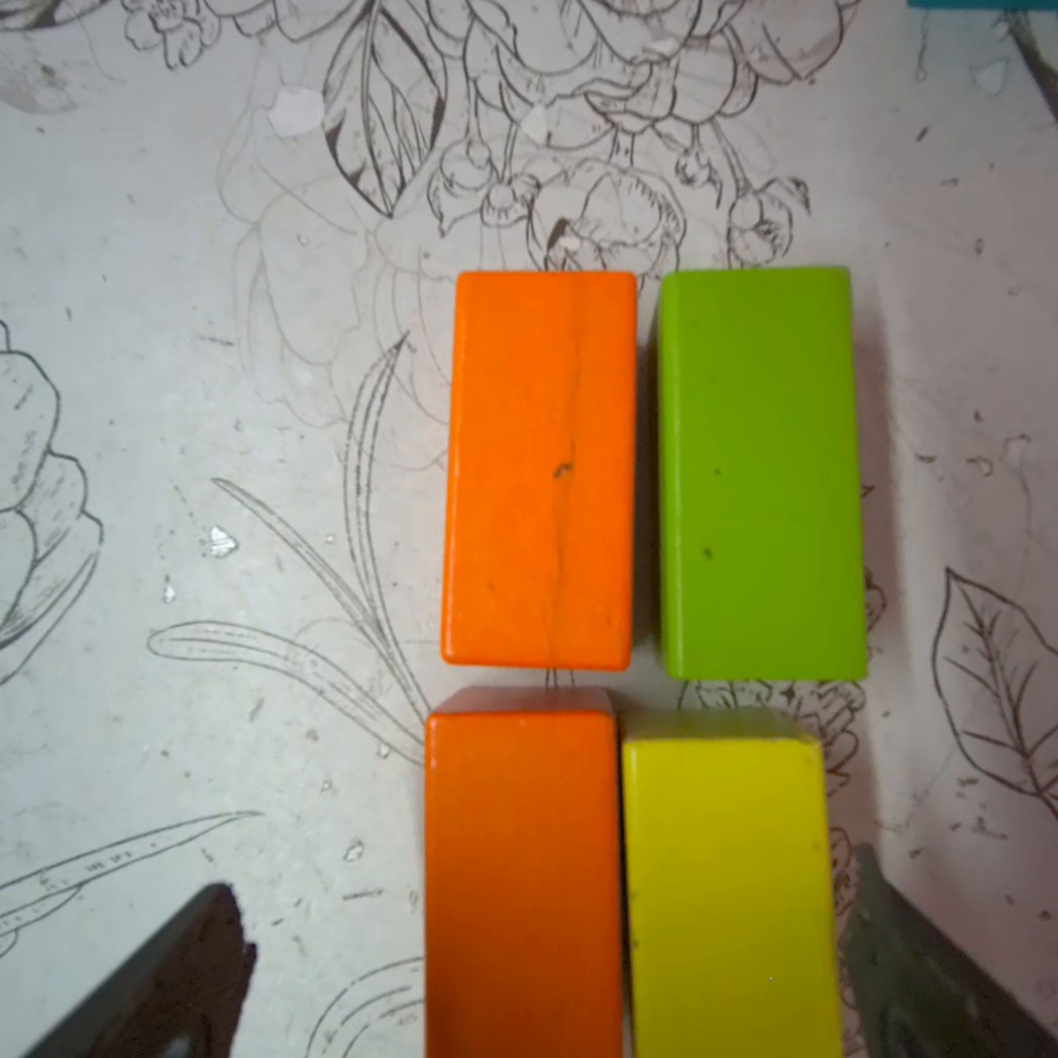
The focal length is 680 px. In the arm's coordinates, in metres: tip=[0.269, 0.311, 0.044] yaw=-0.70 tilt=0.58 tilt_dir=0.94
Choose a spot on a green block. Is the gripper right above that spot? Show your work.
Green block: pixel (755, 331)
Spot straight below the gripper: (545, 903)
Offset right in the picture: about 0.033 m
Offset up in the picture: about 0.082 m
Picture right, in the arm's axes = (cos(yaw), sin(yaw)) = (cos(-0.70), sin(-0.70)) = (0.765, -0.644)
Picture up, in the arm's axes = (-sin(yaw), cos(yaw)) = (0.644, 0.765)
Move = offset right * picture right + offset up * picture up = 0.033 * (0.765, -0.644) + 0.082 * (0.644, 0.765) = (0.078, 0.041) m
New position = tip + move = (0.269, 0.311) + (0.078, 0.041) = (0.347, 0.352) m
Distance to move = sqrt(0.078^2 + 0.041^2) = 0.088 m
Lined up (within 0.02 m)? 0.088 >= 0.02, so no
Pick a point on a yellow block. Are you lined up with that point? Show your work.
Yellow block: pixel (729, 869)
Spot straight below the gripper: (545, 903)
Offset right in the picture: about 0.028 m
Offset up in the picture: about 0.005 m
Picture right, in the arm's axes = (cos(yaw), sin(yaw)) = (cos(-0.70), sin(-0.70)) = (0.765, -0.644)
Picture up, in the arm's axes = (-sin(yaw), cos(yaw)) = (0.644, 0.765)
Move = offset right * picture right + offset up * picture up = 0.028 * (0.765, -0.644) + 0.005 * (0.644, 0.765) = (0.025, -0.014) m
New position = tip + move = (0.269, 0.311) + (0.025, -0.014) = (0.294, 0.297) m
Distance to move = sqrt(0.025^2 + (-0.014)^2) = 0.029 m
Lined up (within 0.02 m)? 0.029 >= 0.02, so no
